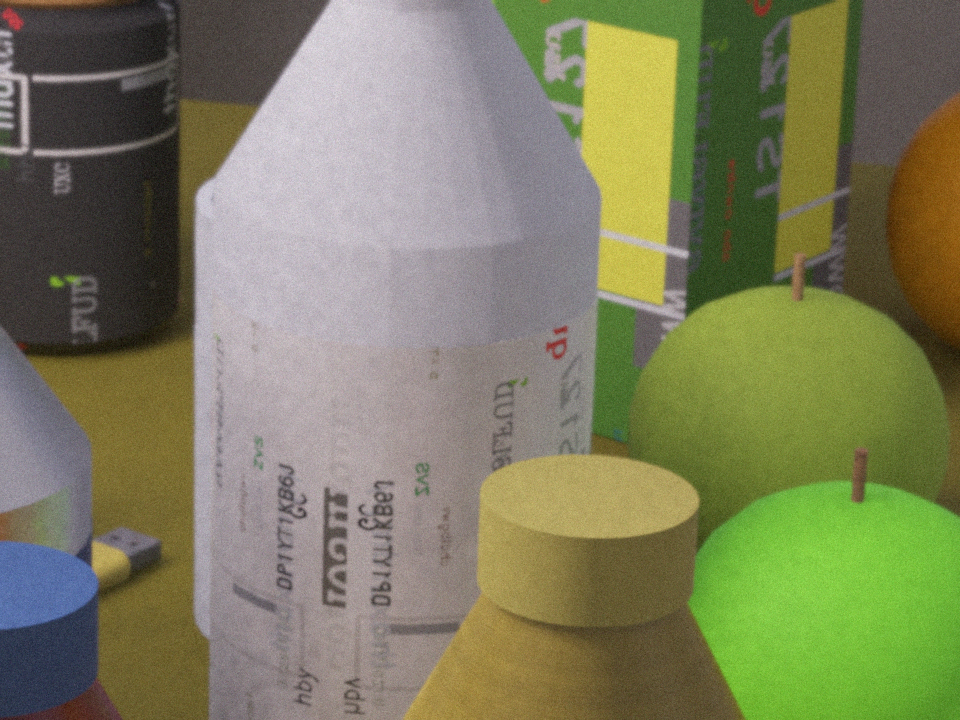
The image puts the spot at x=637, y=201 at a depth of 80.1 cm.
The distance separating the spot at x=274, y=411 and the spot at x=93, y=88 is roughly 27.4 cm.
Measured from the camera, the closer of the spot at x=274, y=411 and the spot at x=171, y=416 is the spot at x=274, y=411.
The front-to-back separation from the spot at x=487, y=651 back to the spot at x=769, y=208 is 36.1 cm.
The Euclidean distance from the spot at x=171, y=416 to the spot at x=769, y=208 measures 15.5 cm.
The camera's distance to the spot at x=638, y=310 comes out to 80.9 cm.
